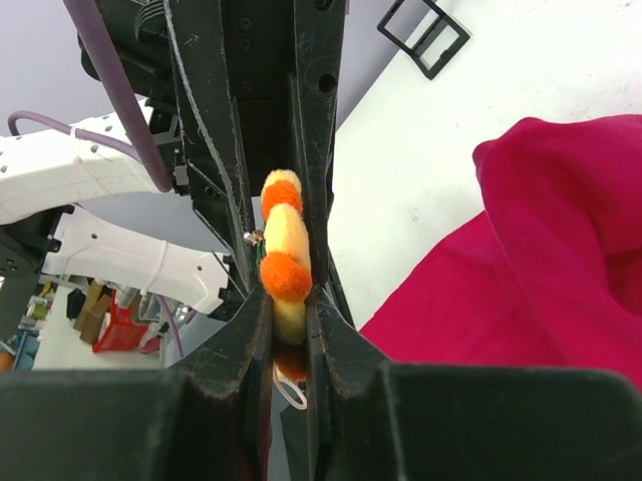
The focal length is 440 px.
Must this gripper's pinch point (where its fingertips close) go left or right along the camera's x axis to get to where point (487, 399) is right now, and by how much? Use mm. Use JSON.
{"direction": "right", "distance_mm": 23}

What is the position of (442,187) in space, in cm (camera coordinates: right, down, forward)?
(13.8, -6.0, 50.1)

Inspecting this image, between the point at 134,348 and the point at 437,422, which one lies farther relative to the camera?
the point at 134,348

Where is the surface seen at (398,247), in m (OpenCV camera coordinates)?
(0.092, 0.008, 0.527)

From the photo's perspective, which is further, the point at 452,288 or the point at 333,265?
the point at 333,265

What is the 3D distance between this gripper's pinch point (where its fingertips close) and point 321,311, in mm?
39

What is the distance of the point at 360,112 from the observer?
702 millimetres

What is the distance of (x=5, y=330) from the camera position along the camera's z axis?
942 millimetres

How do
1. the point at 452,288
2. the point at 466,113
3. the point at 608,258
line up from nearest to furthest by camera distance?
the point at 608,258 < the point at 452,288 < the point at 466,113

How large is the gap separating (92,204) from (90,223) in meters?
0.349

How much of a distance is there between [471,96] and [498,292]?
9.57 inches

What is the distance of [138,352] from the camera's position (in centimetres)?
269.1

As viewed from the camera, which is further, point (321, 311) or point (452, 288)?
point (452, 288)

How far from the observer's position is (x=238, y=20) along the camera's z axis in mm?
178

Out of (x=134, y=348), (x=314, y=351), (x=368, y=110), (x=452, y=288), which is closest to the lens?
(x=314, y=351)

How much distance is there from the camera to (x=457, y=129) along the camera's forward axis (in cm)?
51.2

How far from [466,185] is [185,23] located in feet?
1.228

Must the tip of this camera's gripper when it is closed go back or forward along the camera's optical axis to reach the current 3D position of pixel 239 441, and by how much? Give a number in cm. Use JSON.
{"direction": "back", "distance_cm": 9.4}

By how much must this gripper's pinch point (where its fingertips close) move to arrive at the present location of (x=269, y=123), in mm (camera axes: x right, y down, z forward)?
(-14, -72, 53)

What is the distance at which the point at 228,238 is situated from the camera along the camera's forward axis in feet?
0.636

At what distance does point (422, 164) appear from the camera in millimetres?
541

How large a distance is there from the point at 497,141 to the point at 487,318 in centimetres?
17.9

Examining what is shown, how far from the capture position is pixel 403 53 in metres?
0.655

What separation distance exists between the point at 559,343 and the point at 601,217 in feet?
0.291

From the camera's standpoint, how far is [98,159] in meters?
0.324

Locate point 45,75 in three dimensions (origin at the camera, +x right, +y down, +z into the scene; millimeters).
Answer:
(-395, -237, 599)

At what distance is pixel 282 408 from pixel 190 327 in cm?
44.4
